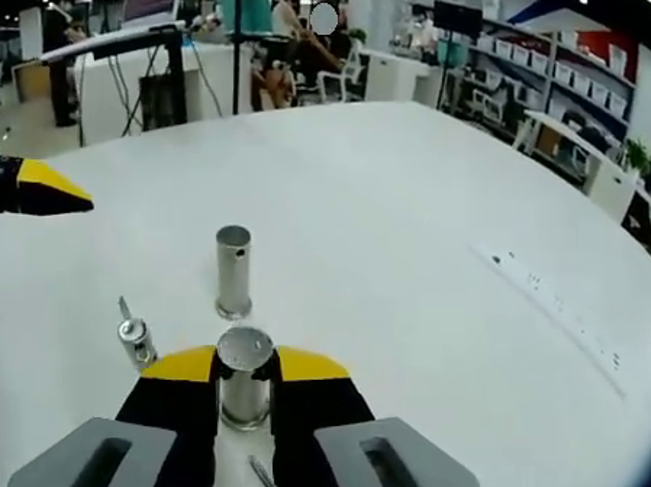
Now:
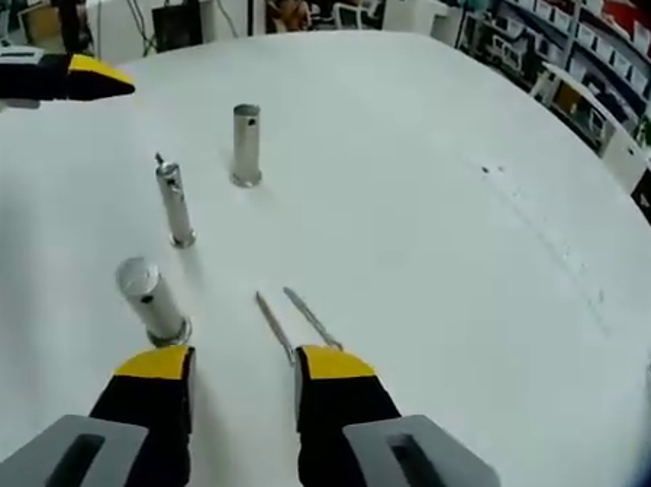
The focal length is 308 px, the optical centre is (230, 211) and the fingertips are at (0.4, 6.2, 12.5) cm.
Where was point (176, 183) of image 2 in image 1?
[145, 347]
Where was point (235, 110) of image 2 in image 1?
[220, 236]
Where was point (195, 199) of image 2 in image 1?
[172, 339]
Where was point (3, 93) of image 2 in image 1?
out of view
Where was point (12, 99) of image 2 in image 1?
out of view
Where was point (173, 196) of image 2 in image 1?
[139, 359]
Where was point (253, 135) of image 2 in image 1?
[241, 268]
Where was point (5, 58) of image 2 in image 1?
out of view
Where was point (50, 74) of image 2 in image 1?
out of view
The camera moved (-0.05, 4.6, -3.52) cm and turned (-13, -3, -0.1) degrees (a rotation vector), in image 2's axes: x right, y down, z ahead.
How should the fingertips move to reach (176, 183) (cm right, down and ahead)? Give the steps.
Same point in image 1: (145, 347)
Lens distortion: too large to triangulate
Estimated depth ≈ 16.7 cm
Right of the camera = (x - centre x) × depth / focal length = (176 - 230) × 16.7 / 308 = -2.9 cm
Down from the camera = (y - centre y) × depth / focal length = (183 - 211) × 16.7 / 308 = -1.5 cm
From the fingertips = (right, down, depth) - fingertips = (-2.9, -1.5, 16.7) - (0.4, 6.2, 12.5) = (-3.3, -7.7, 4.2) cm
Between the fingers? no
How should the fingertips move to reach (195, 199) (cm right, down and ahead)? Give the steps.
Same point in image 1: (172, 339)
Lens distortion: too large to triangulate
Estimated depth ≈ 23.9 cm
Right of the camera = (x - centre x) × depth / focal length = (195 - 230) × 23.9 / 308 = -2.7 cm
Down from the camera = (y - centre y) × depth / focal length = (199 - 211) × 23.9 / 308 = -0.9 cm
From the fingertips = (right, down, depth) - fingertips = (-2.7, -0.9, 23.9) - (0.4, 6.2, 12.5) = (-3.1, -7.1, 11.4) cm
Between the fingers? no
